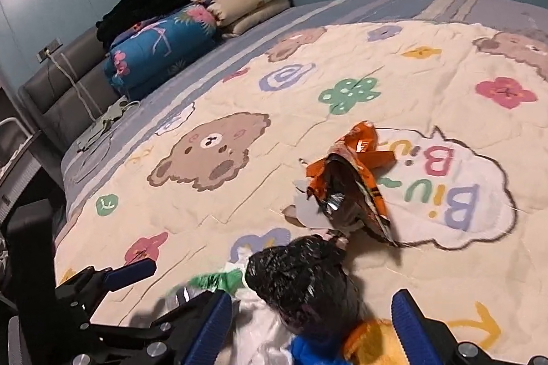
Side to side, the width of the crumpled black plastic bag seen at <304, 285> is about 4.9 cm.
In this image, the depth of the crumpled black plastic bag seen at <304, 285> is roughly 14.9 cm.
